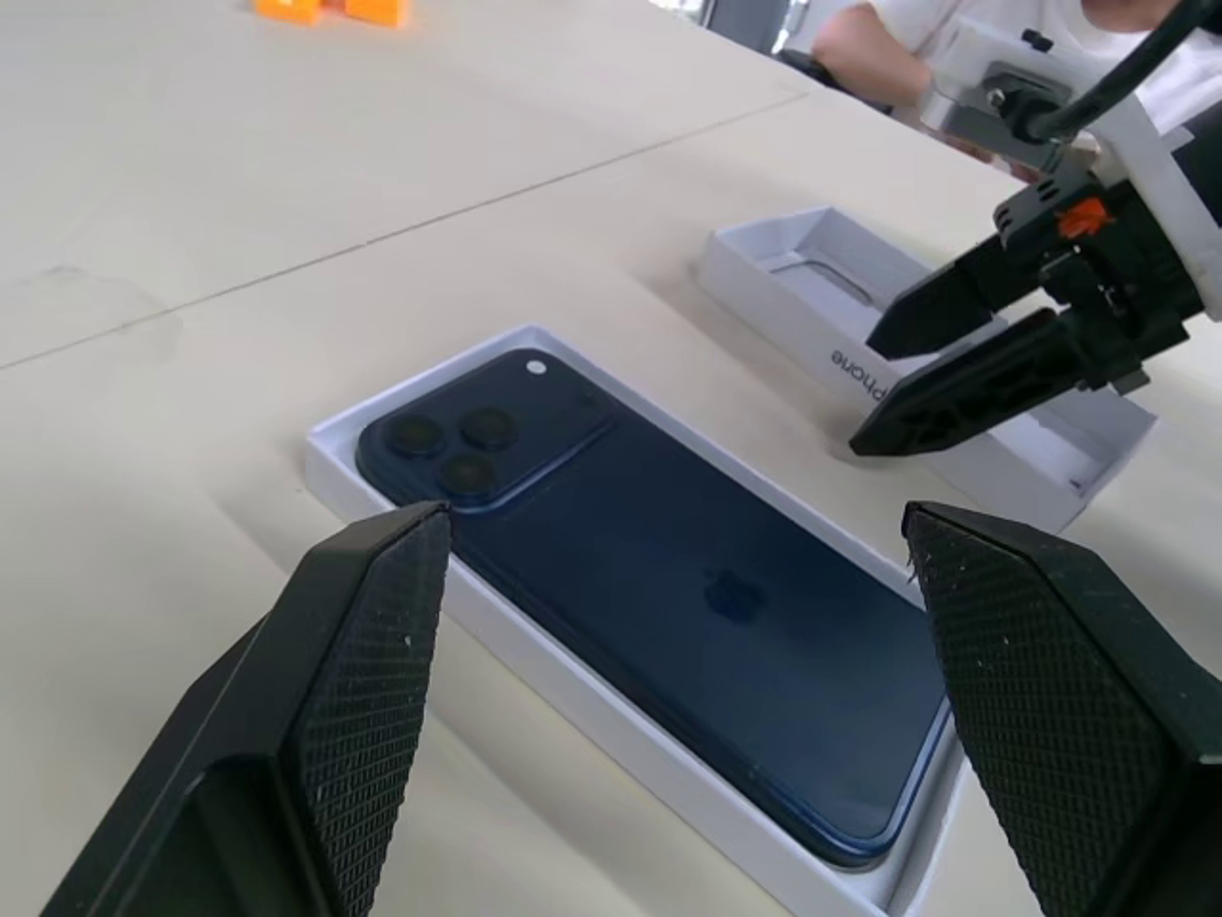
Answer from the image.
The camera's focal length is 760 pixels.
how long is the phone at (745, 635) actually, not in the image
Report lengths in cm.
16 cm.
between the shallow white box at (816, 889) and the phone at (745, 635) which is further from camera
The phone.
